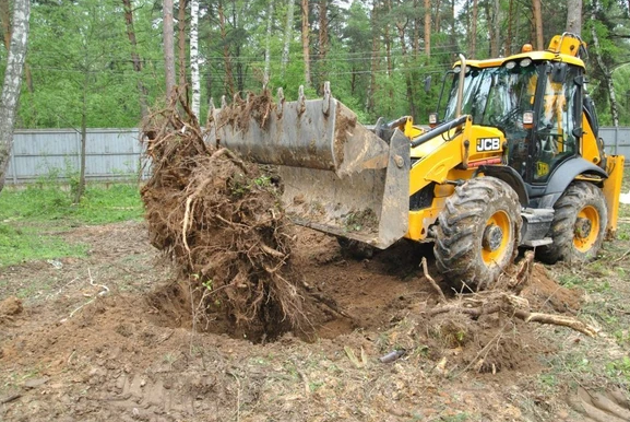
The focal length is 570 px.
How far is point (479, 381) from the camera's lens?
13.7 feet

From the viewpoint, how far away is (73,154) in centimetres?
1963

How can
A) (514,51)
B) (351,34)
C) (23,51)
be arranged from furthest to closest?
(351,34)
(514,51)
(23,51)

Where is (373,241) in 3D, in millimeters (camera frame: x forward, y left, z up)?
(5274, -549, -280)

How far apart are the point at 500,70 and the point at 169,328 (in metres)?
5.22

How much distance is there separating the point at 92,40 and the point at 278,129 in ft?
35.1

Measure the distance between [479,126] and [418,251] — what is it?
174 centimetres

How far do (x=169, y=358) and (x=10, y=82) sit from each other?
770cm

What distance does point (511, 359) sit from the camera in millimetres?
4442

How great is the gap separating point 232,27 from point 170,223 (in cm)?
2985

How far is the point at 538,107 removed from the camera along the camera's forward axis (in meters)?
7.03

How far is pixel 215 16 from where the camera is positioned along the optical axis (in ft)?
98.8

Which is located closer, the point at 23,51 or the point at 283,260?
the point at 283,260

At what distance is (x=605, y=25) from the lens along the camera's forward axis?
24274 millimetres

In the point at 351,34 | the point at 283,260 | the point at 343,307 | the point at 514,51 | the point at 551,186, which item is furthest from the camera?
the point at 351,34

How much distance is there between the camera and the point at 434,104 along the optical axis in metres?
32.0

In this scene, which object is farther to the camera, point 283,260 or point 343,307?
point 343,307

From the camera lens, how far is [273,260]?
491cm

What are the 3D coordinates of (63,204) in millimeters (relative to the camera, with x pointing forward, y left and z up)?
(14514, 6475, 154)

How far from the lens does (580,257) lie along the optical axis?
24.7ft

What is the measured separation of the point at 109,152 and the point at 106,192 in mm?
3482

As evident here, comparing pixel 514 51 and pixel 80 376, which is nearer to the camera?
pixel 80 376

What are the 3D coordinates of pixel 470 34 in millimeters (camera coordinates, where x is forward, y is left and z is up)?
(31884, -8721, 9921)
